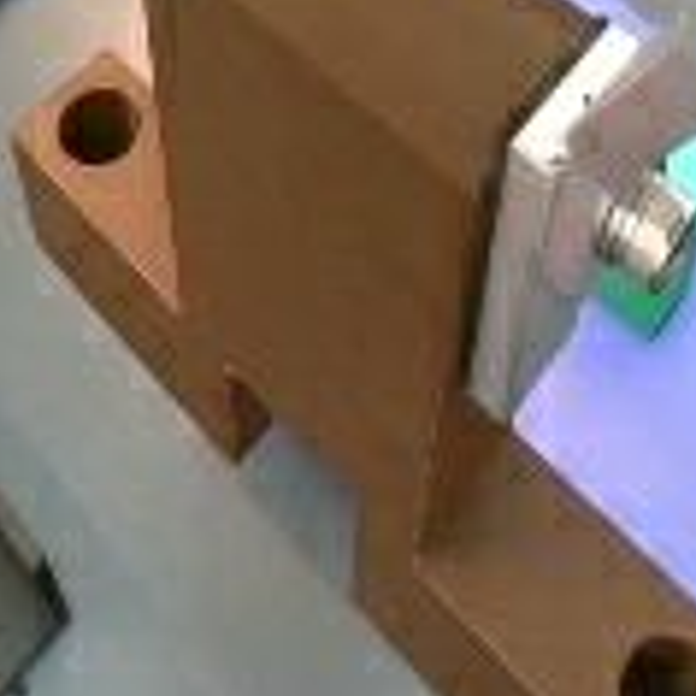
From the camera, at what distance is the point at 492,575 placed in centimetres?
16.5

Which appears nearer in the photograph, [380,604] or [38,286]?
[380,604]

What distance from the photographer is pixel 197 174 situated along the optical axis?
151 millimetres

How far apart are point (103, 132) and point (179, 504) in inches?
8.41

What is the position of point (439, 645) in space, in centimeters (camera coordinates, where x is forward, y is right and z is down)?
(17.2, 1.7, 4.2)

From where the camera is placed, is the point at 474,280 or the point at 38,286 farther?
the point at 38,286

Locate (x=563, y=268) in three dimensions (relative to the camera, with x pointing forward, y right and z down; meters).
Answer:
(0.113, 0.026, -0.007)

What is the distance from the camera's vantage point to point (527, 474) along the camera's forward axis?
0.176 m

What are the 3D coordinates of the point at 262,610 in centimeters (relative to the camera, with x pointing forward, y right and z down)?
(39.3, -3.7, 8.5)

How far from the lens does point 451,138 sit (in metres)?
0.111

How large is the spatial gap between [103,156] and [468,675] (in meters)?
0.128

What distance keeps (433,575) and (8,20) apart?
47.3 cm

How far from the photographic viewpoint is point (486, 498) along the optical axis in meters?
0.173

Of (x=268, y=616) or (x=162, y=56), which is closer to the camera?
(x=162, y=56)

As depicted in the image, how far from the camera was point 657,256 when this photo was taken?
0.357 feet

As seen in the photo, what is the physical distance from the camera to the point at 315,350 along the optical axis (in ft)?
0.496

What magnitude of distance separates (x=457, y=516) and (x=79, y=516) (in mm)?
279

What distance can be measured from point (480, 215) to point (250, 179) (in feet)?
0.141

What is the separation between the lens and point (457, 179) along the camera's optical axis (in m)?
0.108

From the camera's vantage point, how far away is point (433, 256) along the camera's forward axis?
117 millimetres

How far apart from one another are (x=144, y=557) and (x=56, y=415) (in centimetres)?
7.3

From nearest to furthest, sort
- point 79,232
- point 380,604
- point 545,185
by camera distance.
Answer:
point 545,185
point 380,604
point 79,232

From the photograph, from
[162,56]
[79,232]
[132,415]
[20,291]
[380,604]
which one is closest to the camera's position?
[162,56]
